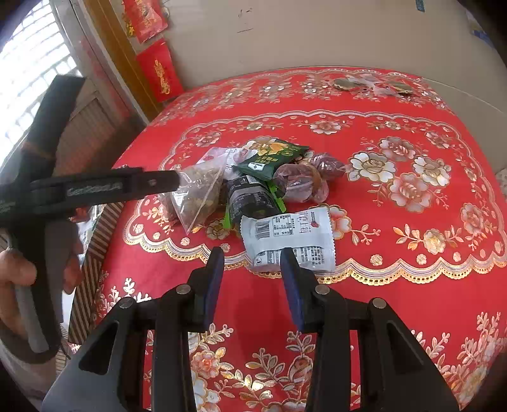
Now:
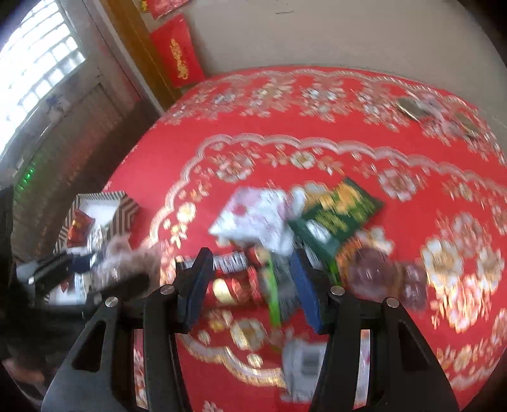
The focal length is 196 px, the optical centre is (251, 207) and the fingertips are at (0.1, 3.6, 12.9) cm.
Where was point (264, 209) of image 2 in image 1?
[225, 156]
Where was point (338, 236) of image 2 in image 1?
[273, 165]
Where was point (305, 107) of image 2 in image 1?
[259, 98]
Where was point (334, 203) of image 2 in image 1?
[268, 152]
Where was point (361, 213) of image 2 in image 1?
[289, 152]
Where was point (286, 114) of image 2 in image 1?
[245, 104]
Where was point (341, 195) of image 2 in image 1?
[272, 147]
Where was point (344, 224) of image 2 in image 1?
[276, 159]
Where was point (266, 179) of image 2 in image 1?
[229, 140]
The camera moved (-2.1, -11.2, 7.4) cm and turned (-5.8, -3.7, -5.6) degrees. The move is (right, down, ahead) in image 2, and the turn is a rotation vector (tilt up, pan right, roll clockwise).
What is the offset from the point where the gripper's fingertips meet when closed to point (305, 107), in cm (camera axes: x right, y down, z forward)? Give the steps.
Match in image 1: (259, 98)
Lens distortion: too large to triangulate
Depth: about 28.4 cm
Right of the camera: about 9.0 cm
Down from the camera: about -16.4 cm
Offset = (right, down, depth) - fingertips = (9.0, -16.4, 28.4) - (0.1, 3.6, 12.9) = (8.9, -20.0, 15.5) cm
Is that point where the fingertips would close? no
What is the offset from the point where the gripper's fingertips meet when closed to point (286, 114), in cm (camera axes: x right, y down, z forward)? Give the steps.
Match in image 1: (245, 104)
Lens distortion: too large to triangulate
Depth: about 28.6 cm
Right of the camera: about 5.6 cm
Down from the camera: about -15.0 cm
Offset = (right, down, depth) - fingertips = (5.6, -15.0, 28.6) - (0.1, 3.6, 12.9) = (5.5, -18.6, 15.7) cm
Is that point where the fingertips would close? no
